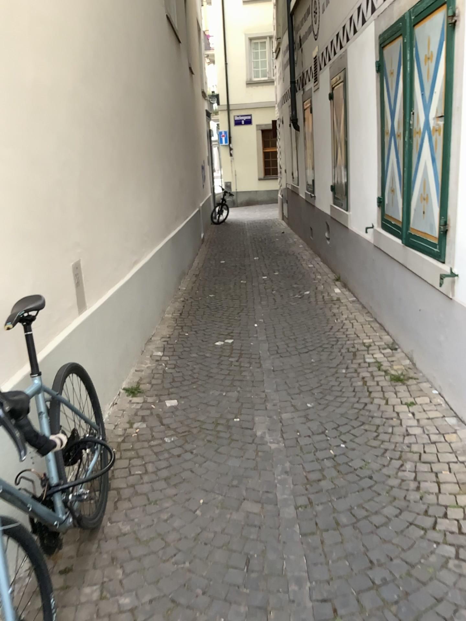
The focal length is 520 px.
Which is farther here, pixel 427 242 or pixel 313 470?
pixel 427 242

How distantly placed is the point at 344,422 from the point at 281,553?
1.12 metres

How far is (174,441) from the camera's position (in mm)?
2936

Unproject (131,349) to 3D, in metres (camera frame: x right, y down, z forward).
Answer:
(-0.80, 0.32, 4.05)

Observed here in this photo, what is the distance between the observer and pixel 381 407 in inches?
125

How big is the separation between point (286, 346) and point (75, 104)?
247 cm

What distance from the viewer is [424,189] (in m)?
3.29

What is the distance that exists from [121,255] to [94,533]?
220 centimetres

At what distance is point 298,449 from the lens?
2.83 metres

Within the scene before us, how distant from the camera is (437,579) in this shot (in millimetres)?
1878

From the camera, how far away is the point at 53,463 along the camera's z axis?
1.77 meters

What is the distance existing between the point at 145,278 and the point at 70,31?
2056mm

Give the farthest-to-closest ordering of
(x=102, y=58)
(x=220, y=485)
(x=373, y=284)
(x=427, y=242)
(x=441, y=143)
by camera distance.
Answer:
(x=373, y=284) → (x=102, y=58) → (x=427, y=242) → (x=441, y=143) → (x=220, y=485)

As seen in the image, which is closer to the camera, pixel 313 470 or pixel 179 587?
pixel 179 587

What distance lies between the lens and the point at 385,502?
2318mm

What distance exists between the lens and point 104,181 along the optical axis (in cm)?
354

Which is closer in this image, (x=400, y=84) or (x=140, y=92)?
(x=400, y=84)

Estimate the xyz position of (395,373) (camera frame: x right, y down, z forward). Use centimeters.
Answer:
(112, 45, 361)

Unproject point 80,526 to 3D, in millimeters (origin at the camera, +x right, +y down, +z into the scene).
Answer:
(-572, 811, 1944)

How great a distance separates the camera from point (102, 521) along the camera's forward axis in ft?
7.34

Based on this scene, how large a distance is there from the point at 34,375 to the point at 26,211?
76 cm

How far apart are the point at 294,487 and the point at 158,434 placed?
2.95 feet

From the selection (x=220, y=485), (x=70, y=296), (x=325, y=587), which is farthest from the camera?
(x=70, y=296)
